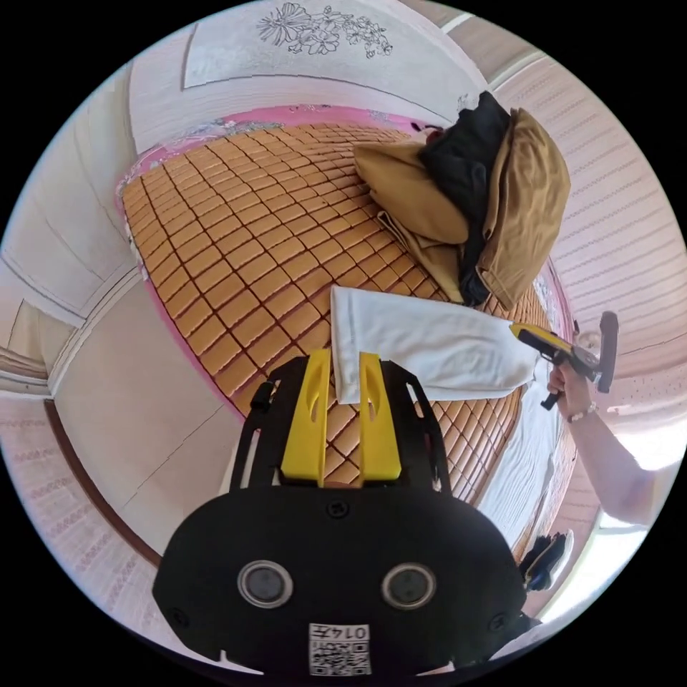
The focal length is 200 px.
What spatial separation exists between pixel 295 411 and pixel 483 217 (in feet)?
0.85

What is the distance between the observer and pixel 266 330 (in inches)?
7.72

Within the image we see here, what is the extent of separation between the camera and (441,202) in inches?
7.66

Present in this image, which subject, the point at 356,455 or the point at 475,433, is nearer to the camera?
the point at 356,455

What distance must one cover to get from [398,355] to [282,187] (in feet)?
0.96

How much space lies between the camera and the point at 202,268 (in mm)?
179

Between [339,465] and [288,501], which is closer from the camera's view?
[288,501]

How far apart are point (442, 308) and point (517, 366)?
27.2 centimetres

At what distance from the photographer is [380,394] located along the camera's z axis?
0.293 feet

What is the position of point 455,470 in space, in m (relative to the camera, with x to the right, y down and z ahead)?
(0.171, 0.184, 0.252)

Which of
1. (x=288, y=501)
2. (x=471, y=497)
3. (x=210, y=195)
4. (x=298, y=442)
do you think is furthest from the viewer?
(x=471, y=497)

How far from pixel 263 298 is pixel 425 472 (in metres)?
0.20

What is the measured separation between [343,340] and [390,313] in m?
0.07

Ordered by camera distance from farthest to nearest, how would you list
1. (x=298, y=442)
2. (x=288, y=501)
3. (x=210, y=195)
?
(x=210, y=195)
(x=298, y=442)
(x=288, y=501)

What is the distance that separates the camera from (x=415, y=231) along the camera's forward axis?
25.0 cm

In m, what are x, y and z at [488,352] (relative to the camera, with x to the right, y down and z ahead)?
(0.261, 0.003, 0.314)

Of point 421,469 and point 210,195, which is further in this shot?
point 210,195

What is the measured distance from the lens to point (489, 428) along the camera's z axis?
29.4 centimetres

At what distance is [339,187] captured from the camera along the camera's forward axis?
269 mm

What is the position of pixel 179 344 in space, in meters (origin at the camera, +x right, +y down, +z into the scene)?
(-0.174, -0.007, 0.172)

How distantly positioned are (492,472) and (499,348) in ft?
0.80

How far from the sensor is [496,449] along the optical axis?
299 millimetres

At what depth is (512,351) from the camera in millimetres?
358
